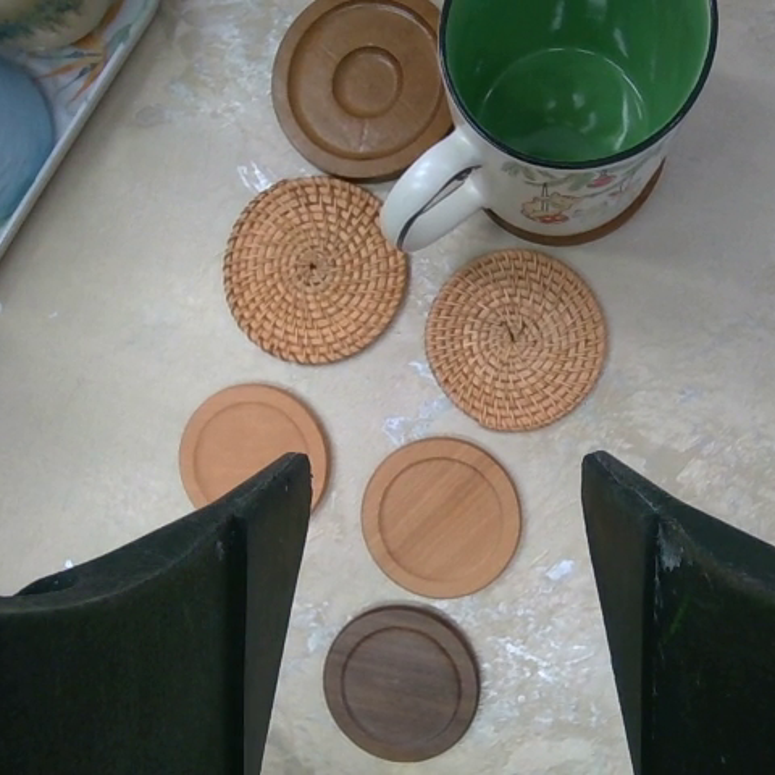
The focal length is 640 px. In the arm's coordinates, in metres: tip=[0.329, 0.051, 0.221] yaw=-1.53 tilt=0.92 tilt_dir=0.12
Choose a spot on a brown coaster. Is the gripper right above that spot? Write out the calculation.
Brown coaster: at (315, 281)
Spot straight below the gripper: (490, 431)
Error right in the image ≈ -0.099 m
Error up in the image ≈ 0.085 m
Image right, in the arm's axes = (cos(yaw), sin(yaw)) = (cos(-1.53), sin(-1.53)) = (0.041, -0.999)
Image up, in the arm's axes = (-sin(yaw), cos(yaw)) = (0.999, 0.041)
Move = error right * image right + error up * image up = -0.099 * (0.041, -0.999) + 0.085 * (0.999, 0.041) = (0.081, 0.102) m
Goal = tip + move = (0.329, 0.051) + (0.081, 0.102) = (0.410, 0.153) m
Length of the move = sqrt(0.081^2 + 0.102^2) = 0.130 m
Lined up (within 0.02 m)? 0.130 >= 0.02, so no
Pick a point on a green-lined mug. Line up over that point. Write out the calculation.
Green-lined mug: at (573, 92)
Spot straight below the gripper: (490, 431)
Error right in the image ≈ 0.046 m
Error up in the image ≈ 0.175 m
Image right, in the arm's axes = (cos(yaw), sin(yaw)) = (cos(-1.53), sin(-1.53)) = (0.041, -0.999)
Image up, in the arm's axes = (-sin(yaw), cos(yaw)) = (0.999, 0.041)
Move = error right * image right + error up * image up = 0.046 * (0.041, -0.999) + 0.175 * (0.999, 0.041) = (0.177, -0.039) m
Goal = tip + move = (0.329, 0.051) + (0.177, -0.039) = (0.506, 0.012) m
Length of the move = sqrt(0.177^2 + (-0.039)^2) = 0.181 m
Lined up already (within 0.02 m)? 0.181 >= 0.02, so no
